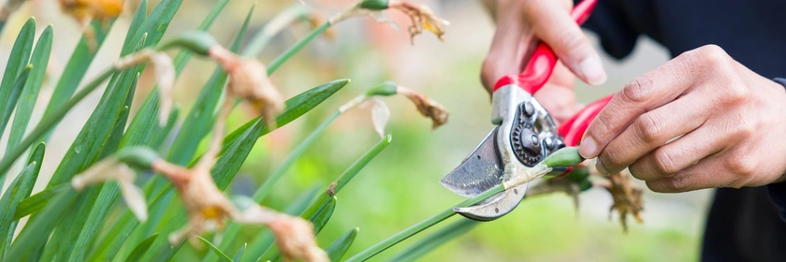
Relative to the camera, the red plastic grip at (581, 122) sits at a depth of 76.0 cm.
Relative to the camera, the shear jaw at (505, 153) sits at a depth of 71.2 cm.
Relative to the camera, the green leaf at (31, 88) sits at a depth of 58.7 cm.
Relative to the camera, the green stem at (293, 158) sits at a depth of 65.1 cm.
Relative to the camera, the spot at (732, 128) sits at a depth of 61.3 cm.
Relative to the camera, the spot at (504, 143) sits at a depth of 71.5 cm.
